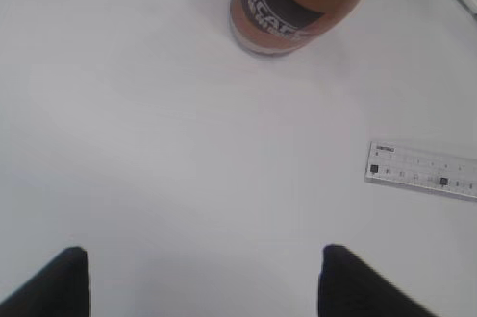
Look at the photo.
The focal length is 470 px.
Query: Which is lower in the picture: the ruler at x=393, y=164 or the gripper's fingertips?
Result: The gripper's fingertips.
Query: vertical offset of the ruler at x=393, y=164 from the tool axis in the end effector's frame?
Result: Down: 5.1 cm.
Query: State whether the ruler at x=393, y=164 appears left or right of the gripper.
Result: Right.
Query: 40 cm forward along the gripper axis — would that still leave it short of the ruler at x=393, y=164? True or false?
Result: False.
